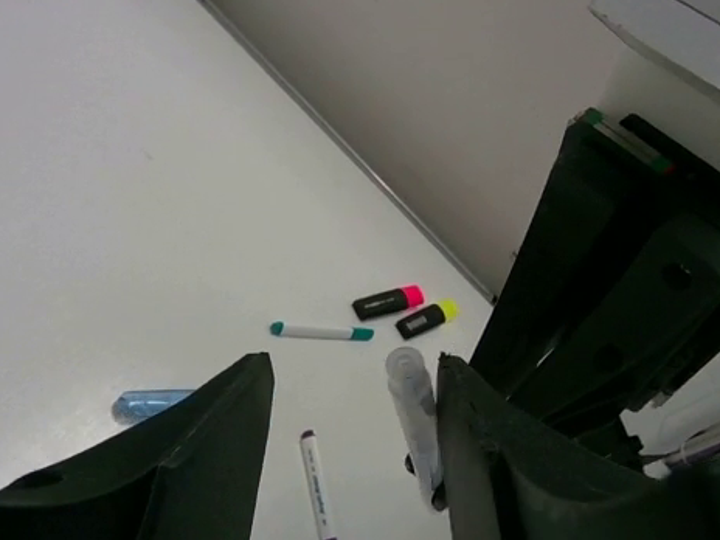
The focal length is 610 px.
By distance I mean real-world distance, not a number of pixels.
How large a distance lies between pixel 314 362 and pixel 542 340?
411mm

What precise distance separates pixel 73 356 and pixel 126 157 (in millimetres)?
219

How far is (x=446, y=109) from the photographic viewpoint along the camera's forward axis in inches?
33.06

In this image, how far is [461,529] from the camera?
0.105 m

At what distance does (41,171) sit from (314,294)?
0.901 feet

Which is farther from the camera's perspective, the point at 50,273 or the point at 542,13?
the point at 542,13

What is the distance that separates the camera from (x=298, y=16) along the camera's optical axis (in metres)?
0.862

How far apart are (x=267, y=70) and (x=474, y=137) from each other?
294 millimetres

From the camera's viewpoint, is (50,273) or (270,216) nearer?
(50,273)

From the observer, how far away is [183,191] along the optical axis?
1.992 ft

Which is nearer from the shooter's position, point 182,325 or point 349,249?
point 182,325

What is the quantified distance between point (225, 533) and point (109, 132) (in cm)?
55.8

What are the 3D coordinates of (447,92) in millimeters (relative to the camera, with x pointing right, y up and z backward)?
(119, 240, -828)

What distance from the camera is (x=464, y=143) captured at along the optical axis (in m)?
0.852

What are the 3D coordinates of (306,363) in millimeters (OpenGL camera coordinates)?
(-51, -90, -581)

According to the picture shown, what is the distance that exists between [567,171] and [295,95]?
28.02 inches

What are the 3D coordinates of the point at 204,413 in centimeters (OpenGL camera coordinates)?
(-2.6, -2.4, -10.1)

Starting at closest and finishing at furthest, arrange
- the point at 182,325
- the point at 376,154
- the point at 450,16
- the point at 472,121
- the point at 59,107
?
the point at 182,325 → the point at 59,107 → the point at 450,16 → the point at 472,121 → the point at 376,154

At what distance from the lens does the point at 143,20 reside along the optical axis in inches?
28.33

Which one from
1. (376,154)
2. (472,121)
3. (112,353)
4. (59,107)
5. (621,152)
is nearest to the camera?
(621,152)

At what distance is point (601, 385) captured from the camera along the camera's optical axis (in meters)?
0.175

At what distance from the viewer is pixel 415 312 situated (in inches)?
27.84

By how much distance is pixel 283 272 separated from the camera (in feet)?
2.070
